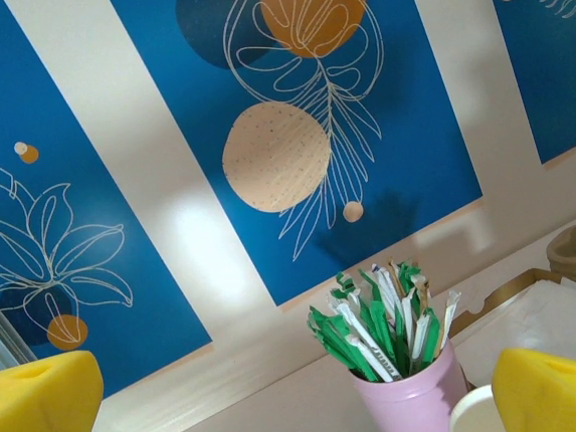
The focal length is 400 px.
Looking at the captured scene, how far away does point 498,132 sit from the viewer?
0.686m

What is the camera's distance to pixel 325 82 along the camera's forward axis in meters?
0.622

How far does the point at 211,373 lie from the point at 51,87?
20.16 inches

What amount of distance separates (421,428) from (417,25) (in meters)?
0.573

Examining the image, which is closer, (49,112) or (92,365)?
(92,365)

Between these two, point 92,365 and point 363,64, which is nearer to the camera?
point 92,365

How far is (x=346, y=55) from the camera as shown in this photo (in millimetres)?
620

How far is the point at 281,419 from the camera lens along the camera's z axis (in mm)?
607

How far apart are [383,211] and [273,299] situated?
0.241 m

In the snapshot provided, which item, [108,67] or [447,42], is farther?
[447,42]

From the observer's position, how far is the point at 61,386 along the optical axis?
0.263 ft

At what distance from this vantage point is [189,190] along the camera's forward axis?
0.618 m

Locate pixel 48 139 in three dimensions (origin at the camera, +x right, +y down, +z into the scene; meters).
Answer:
(-0.346, -0.111, 0.570)

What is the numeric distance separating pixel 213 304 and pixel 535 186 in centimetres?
61.5

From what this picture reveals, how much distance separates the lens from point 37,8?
1.767ft

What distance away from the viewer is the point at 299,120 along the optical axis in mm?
626

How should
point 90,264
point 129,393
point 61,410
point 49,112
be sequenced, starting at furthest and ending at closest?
point 129,393, point 90,264, point 49,112, point 61,410

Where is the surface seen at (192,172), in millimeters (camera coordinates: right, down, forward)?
(-148, -67, 613)

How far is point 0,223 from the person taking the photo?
578 millimetres

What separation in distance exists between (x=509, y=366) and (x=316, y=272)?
0.596 m

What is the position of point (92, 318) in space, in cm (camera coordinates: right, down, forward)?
(-31.3, 16.5, 62.8)

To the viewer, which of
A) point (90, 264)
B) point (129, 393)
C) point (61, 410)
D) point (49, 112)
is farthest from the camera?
point (129, 393)

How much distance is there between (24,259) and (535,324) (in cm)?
73.1
